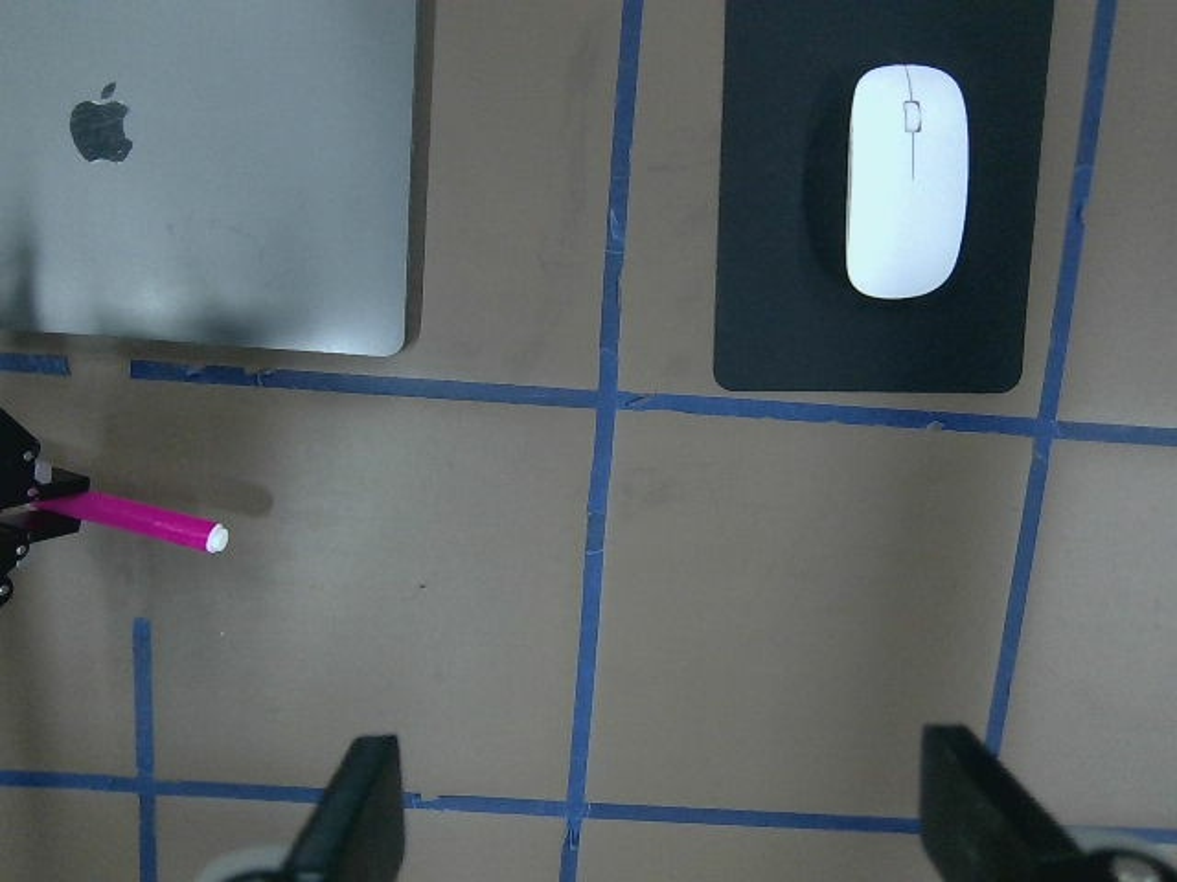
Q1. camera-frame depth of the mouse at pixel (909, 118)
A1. 411 millimetres

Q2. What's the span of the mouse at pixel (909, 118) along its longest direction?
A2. 112 millimetres

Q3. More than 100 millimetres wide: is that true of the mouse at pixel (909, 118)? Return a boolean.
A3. False

